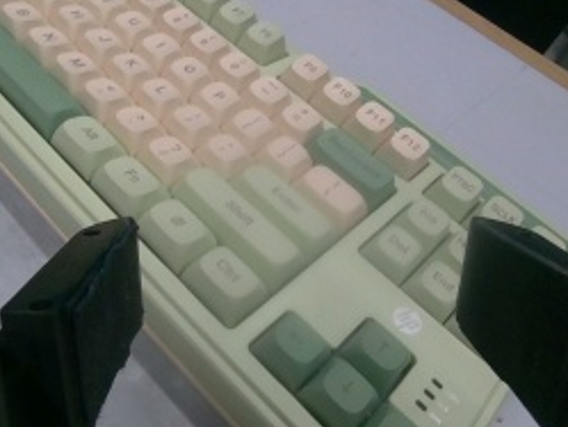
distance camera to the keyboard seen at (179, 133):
18.7 cm
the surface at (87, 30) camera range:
21.1 cm
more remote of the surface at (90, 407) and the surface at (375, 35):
the surface at (375, 35)
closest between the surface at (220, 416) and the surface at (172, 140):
the surface at (220, 416)
